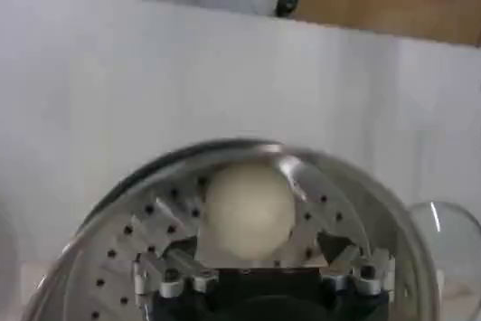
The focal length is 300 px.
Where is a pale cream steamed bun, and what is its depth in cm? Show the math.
Location: (249, 209)
Opposite edges: (206, 211), (294, 211)
Span in pixels = 294 - 206 = 88 px
Real span ≈ 6.7 cm
Depth = focal length × real span / span in pixels = 300 × 6.7 / 88 = 22.8 cm
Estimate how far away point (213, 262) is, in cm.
25.1
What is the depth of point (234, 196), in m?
0.21
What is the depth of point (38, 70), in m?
0.33
